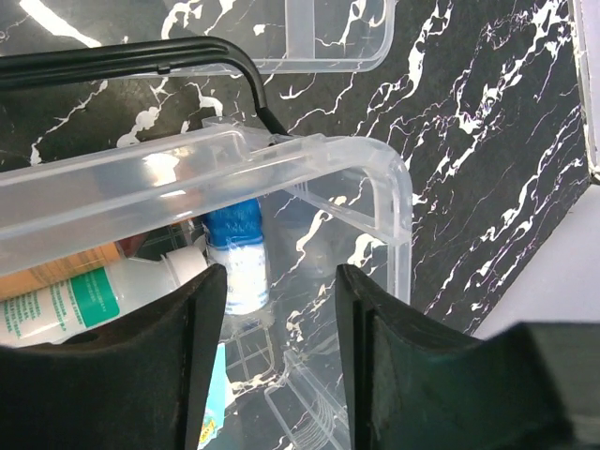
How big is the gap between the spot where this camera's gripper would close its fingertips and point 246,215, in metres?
0.055

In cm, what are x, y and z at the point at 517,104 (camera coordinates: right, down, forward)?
(20.0, -11.4, 33.6)

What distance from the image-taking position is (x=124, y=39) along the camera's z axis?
167 millimetres

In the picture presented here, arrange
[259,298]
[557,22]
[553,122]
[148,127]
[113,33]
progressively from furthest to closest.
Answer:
[553,122] > [557,22] > [259,298] > [148,127] > [113,33]

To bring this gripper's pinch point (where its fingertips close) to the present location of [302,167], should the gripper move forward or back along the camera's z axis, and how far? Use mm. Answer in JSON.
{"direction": "back", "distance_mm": 45}

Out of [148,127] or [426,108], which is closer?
[148,127]

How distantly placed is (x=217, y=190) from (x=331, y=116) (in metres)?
0.161

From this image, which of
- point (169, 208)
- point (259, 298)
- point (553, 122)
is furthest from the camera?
point (553, 122)

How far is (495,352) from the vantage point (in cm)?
3.7

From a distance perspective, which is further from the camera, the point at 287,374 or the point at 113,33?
the point at 287,374

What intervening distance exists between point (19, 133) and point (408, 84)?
23.3 centimetres

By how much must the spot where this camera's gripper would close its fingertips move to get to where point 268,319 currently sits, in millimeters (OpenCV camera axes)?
(-15, 49, 117)

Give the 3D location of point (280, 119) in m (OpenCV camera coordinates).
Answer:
(-0.012, -0.065, 0.220)

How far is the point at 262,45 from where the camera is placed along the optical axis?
0.200m

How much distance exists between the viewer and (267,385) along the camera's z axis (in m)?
0.289

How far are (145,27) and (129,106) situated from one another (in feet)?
0.120

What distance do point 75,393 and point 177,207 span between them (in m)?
0.050

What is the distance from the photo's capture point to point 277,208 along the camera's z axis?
239 mm

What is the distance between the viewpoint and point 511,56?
1.016 ft

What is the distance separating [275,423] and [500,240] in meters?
0.297

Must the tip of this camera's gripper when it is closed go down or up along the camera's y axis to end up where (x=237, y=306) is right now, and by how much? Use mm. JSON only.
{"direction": "down", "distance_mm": 28}

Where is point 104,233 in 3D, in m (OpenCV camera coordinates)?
(-0.046, 0.001, 0.086)

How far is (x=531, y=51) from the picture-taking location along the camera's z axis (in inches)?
12.62

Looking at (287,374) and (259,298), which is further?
(287,374)

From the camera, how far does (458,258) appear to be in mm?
369

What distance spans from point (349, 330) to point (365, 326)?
0.024m

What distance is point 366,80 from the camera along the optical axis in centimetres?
24.2
